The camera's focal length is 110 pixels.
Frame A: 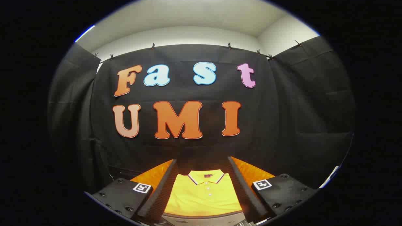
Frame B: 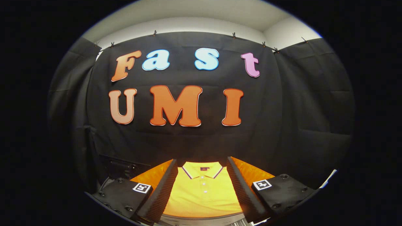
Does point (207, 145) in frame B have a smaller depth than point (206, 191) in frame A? no
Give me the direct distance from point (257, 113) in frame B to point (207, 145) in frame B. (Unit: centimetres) 52.0 centimeters
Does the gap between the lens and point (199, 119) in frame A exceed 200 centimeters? no
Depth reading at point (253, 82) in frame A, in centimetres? 95.0 centimeters
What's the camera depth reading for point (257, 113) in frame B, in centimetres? 83.0 centimeters
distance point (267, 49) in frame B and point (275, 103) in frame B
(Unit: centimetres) 80.7 centimeters
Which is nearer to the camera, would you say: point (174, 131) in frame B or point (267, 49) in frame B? point (174, 131) in frame B
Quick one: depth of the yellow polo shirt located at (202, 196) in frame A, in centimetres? 27.2 centimeters
